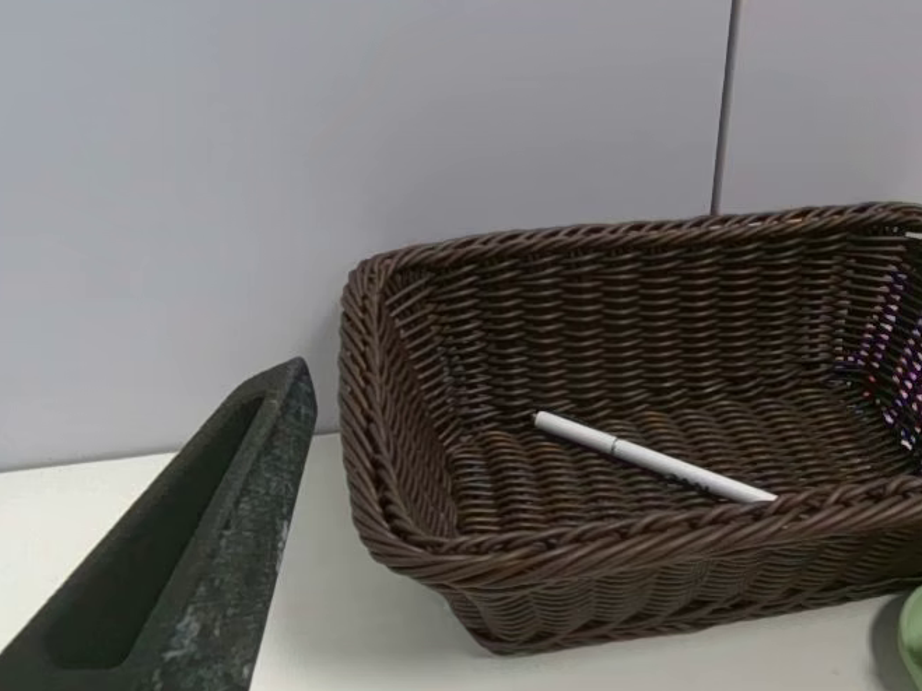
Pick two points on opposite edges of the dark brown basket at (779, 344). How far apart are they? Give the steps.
Real size ≈ 19.0 cm
Opposite edges: (718, 216), (771, 614)
Size in the image = √((771 - 718)² + (614 - 216)²) = 402 px
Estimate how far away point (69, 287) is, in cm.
41.1
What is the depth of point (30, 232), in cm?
39.2
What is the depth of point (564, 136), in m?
0.407
